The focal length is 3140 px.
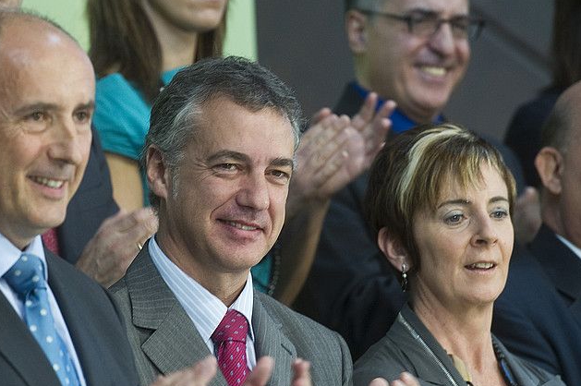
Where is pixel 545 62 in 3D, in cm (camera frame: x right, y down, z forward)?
(102, -52, 1257)

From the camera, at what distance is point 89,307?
4913mm

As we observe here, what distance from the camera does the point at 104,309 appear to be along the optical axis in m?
5.00

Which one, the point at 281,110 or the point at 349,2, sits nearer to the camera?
the point at 281,110

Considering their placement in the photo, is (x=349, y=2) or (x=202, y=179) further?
(x=349, y=2)

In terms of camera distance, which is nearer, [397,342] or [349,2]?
[397,342]

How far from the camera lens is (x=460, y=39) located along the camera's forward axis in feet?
28.4

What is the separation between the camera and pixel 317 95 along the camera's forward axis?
11.3 m

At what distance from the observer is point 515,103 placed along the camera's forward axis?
493 inches

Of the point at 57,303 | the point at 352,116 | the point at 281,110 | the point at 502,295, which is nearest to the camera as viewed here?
the point at 57,303

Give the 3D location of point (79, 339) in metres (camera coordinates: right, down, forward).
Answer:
(-0.32, 0.22, 4.73)

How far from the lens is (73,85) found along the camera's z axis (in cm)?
477

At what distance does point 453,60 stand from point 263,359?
4080mm

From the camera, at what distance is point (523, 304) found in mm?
6937

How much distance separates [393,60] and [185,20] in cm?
90

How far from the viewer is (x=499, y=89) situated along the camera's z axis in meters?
12.5

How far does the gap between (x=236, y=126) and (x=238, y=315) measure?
1.10ft

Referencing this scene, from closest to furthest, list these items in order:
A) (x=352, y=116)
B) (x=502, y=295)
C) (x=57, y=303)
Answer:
(x=57, y=303), (x=502, y=295), (x=352, y=116)

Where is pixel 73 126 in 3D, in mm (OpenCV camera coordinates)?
(-330, -100, 4772)

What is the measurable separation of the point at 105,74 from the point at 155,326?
2.36 metres

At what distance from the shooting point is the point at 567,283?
7189mm

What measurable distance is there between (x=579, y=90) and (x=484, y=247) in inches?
65.7

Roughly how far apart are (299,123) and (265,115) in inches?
8.8
